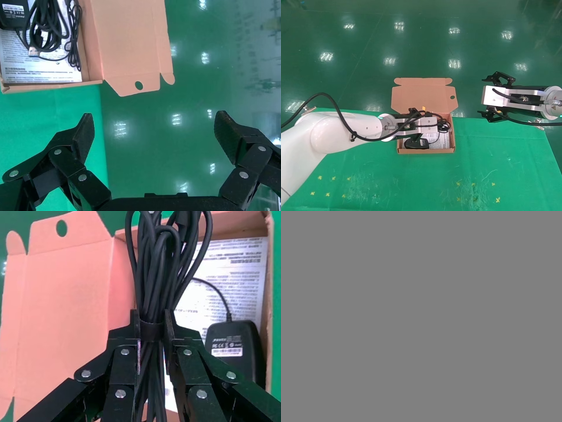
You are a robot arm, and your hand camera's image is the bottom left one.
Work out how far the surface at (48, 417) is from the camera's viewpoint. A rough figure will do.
9 cm
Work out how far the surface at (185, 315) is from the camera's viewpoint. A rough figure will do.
31 cm
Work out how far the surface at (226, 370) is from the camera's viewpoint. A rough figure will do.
11 cm
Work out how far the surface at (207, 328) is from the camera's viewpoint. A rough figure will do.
29 cm
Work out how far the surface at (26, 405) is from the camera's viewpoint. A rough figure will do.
40 cm
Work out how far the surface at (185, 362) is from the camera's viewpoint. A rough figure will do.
11 cm
